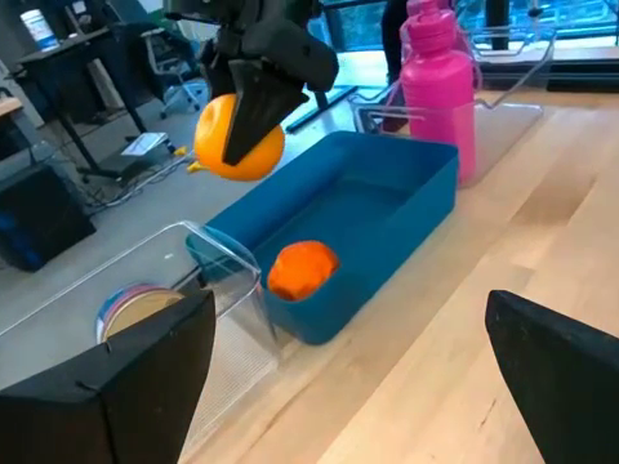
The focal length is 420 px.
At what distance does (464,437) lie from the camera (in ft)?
0.92

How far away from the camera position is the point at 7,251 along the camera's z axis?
2.31 meters

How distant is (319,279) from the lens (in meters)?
0.35

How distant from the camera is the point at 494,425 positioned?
28.1cm

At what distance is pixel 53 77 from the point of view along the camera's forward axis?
9.202 ft

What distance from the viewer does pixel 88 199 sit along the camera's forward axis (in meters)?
2.79

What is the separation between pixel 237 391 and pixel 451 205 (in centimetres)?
29.7

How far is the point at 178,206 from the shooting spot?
8.108 feet

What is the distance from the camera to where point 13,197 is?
7.379 feet

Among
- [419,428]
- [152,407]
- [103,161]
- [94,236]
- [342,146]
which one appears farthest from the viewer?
[103,161]

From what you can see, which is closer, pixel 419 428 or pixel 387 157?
pixel 419 428

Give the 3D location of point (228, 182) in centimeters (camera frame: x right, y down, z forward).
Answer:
(-48.9, -30.1, 254.0)

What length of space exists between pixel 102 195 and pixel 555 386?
10.550ft

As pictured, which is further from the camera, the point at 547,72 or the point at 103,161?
the point at 103,161

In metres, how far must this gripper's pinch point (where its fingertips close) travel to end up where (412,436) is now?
0.23

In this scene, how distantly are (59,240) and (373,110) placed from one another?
8.023ft

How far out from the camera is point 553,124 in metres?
0.56

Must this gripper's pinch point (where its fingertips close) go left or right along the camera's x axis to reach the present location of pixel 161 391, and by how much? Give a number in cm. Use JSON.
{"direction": "left", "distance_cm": 3.7}

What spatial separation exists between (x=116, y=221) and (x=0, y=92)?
982 mm

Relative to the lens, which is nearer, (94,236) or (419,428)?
(419,428)

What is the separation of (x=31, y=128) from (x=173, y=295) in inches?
109.06

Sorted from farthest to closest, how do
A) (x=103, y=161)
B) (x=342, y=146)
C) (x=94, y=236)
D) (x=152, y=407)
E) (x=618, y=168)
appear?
(x=103, y=161)
(x=94, y=236)
(x=342, y=146)
(x=618, y=168)
(x=152, y=407)

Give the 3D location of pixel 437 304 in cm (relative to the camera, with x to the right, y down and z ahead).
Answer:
(11.5, 6.6, 37.6)

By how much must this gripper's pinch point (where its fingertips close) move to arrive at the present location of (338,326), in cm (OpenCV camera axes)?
(1.6, 6.4, 26.3)

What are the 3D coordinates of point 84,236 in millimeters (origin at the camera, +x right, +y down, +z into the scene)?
(-1376, 28, 2536)

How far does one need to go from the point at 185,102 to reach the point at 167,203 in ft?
6.25

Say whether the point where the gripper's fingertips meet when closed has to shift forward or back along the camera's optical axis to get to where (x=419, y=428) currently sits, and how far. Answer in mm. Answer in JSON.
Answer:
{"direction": "forward", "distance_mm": 183}
